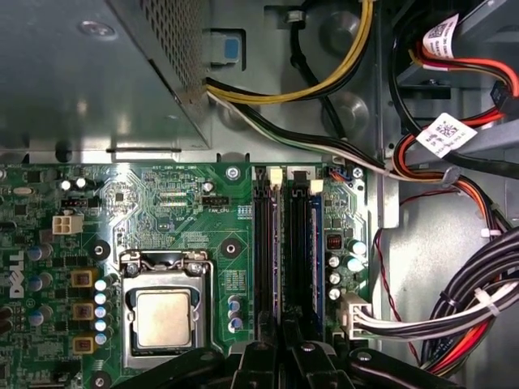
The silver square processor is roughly 1.2 inches across.
